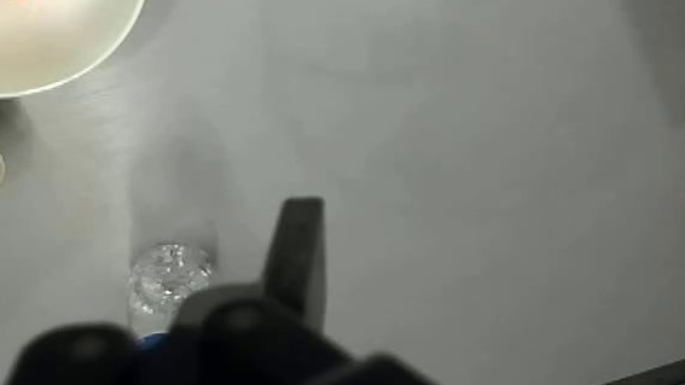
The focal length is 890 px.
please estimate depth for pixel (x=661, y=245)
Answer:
About 76.2 cm from the camera.
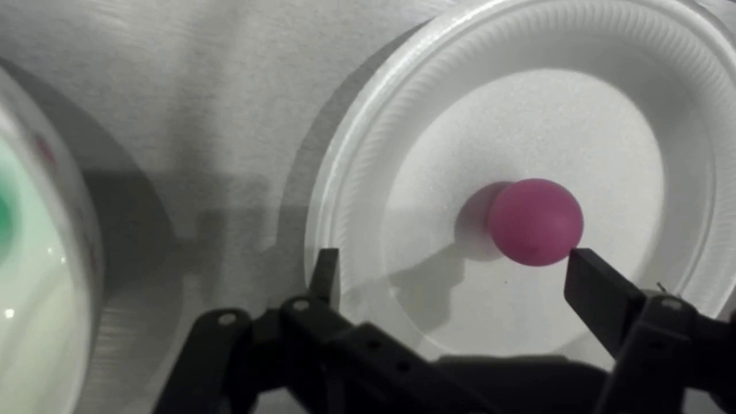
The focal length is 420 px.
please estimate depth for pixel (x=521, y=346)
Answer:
About 23.2 cm from the camera.
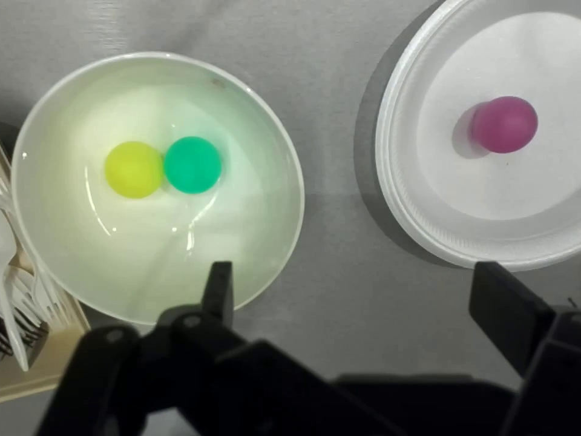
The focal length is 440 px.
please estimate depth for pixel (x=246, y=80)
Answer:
About 31.5 cm from the camera.
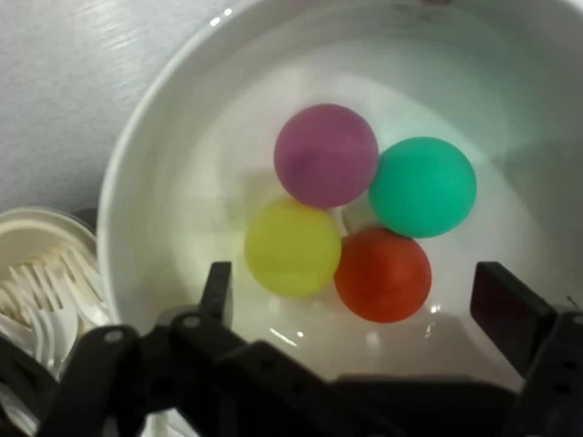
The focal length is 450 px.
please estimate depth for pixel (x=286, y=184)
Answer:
About 16.7 cm from the camera.
